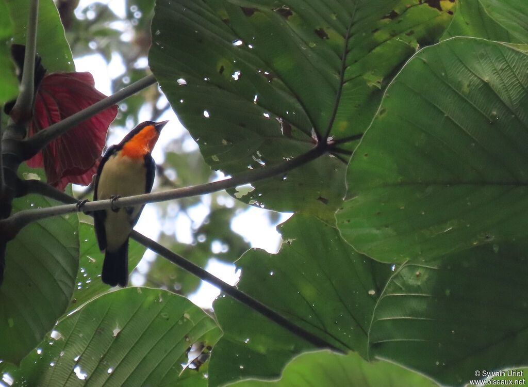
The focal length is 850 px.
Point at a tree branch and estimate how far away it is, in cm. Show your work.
Location: (196, 273)
Endpoints: (27, 180), (342, 352)
Size in the image = sqrt((342 - 27)^2 + (352 - 180)^2) = 359 px
Physical size: about 34.7 cm
Depth = focal length * physical size / size in the image = 850 * 34.7 / 359 = 82.2 cm
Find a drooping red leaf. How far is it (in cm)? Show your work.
Location: (79, 139)
Endpoints: (69, 72), (71, 182)
Size in the image = sqrt((71 - 69)^2 + (182 - 72)^2) = 110 px
Physical size: about 11.9 cm
Depth = focal length * physical size / size in the image = 850 * 11.9 / 110 = 92.0 cm
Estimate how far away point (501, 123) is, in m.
0.73
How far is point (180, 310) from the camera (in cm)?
91.9
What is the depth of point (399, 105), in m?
0.73
